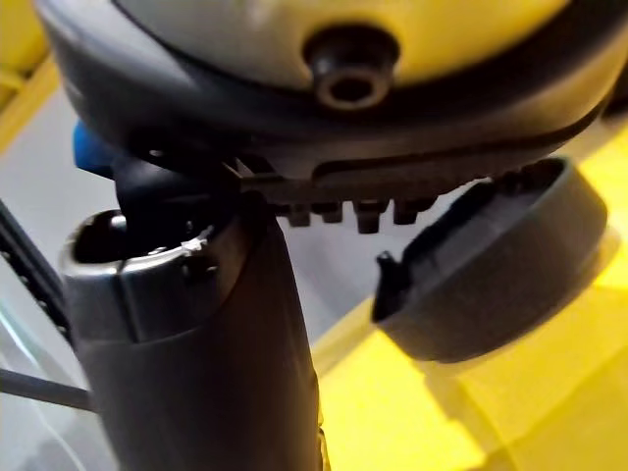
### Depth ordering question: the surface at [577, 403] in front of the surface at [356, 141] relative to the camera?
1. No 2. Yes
1

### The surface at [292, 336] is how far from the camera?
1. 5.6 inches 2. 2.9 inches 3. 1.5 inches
2

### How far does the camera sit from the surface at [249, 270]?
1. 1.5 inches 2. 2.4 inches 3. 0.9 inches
2

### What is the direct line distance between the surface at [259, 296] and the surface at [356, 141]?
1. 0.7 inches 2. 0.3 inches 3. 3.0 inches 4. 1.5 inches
4

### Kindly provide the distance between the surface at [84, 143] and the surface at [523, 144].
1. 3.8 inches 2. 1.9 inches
1

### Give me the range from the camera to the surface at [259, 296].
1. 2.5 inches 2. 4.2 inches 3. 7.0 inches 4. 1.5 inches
1

